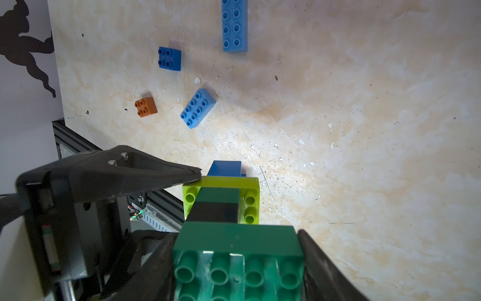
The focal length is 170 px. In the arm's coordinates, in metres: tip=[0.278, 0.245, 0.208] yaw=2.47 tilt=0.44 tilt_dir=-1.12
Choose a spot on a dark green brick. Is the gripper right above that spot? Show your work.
Dark green brick: pixel (234, 238)
Going straight down, the gripper lands at: (236, 241)
Offset right in the picture ≈ 0.002 m
Offset up in the picture ≈ 0.008 m
Picture right, in the arm's axes = (cos(yaw), sin(yaw)) = (cos(2.47), sin(2.47)) = (-0.783, 0.622)
Picture up, in the arm's axes = (-sin(yaw), cos(yaw)) = (-0.622, -0.783)
Move = offset right × picture right + offset up × picture up = 0.002 × (-0.783, 0.622) + 0.008 × (-0.622, -0.783) = (-0.007, -0.005) m
New position = tip + move = (0.278, 0.245) + (-0.007, -0.005) = (0.271, 0.240) m
Length of the move = √((-0.007)² + (-0.005)²) = 0.009 m
Lined up (within 0.02 m)? 0.009 < 0.02, so yes
